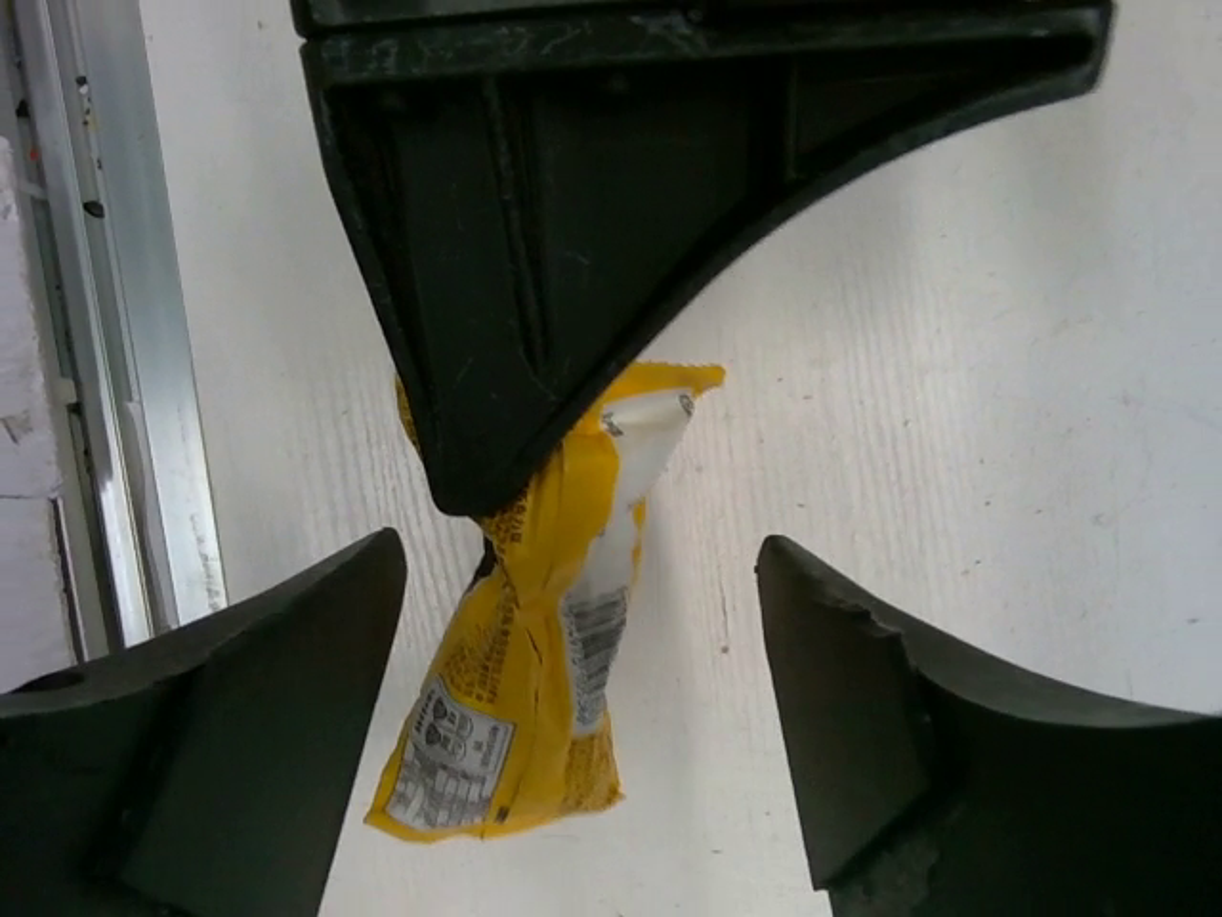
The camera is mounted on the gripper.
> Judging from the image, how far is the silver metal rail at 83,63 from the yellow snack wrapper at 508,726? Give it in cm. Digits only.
24.8
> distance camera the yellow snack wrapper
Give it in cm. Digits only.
15.5
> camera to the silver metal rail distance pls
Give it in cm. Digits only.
23.6
